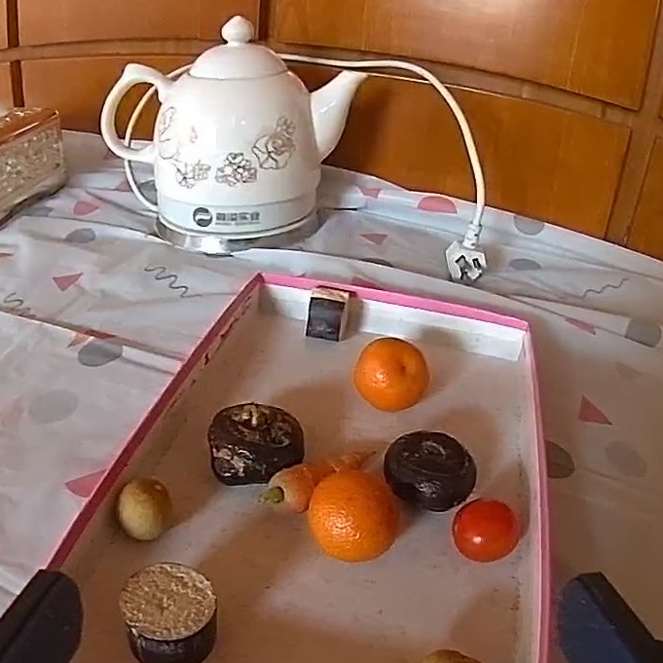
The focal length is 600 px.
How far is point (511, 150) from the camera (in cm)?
50.9
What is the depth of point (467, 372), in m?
0.37
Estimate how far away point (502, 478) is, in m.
0.30
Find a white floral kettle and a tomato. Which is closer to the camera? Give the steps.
White floral kettle: pixel (239, 148), depth ≈ 43.6 cm
Tomato: pixel (482, 526), depth ≈ 24.5 cm
Comparison: 24.5 < 43.6
Closer: tomato
